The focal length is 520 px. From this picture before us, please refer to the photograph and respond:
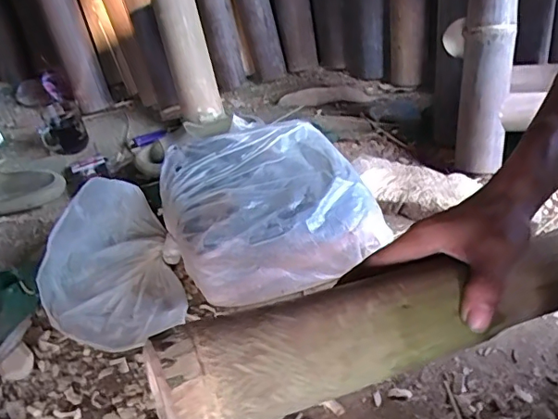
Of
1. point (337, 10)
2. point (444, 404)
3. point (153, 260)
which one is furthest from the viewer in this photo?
point (337, 10)

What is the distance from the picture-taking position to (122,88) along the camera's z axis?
1195 mm

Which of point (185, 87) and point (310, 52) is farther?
point (310, 52)

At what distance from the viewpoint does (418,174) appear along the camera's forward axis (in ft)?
2.80

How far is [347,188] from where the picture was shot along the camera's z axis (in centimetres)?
71.1

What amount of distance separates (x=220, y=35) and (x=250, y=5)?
99mm

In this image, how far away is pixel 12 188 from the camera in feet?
2.93

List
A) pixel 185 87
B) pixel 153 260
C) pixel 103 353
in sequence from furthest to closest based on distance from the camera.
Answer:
pixel 185 87
pixel 153 260
pixel 103 353

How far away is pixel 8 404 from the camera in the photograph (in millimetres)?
621

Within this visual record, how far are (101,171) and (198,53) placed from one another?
332mm

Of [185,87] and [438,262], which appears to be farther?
[185,87]

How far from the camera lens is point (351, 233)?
0.67 metres

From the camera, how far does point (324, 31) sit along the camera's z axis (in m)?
1.24

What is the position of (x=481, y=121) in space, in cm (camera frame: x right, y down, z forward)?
(32.3, -14.0, 83.9)

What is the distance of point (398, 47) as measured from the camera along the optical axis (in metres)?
1.13

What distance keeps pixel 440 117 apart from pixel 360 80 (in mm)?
294

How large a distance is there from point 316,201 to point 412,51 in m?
0.59

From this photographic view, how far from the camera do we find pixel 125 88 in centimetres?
117.5

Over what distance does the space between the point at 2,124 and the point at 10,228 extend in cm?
38.6

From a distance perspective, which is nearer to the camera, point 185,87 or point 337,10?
point 185,87

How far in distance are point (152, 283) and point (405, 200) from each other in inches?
15.88

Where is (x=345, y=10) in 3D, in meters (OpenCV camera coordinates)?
(0.151, -0.451, 1.187)

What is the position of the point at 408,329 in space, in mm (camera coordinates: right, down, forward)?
(86, 79, 346)
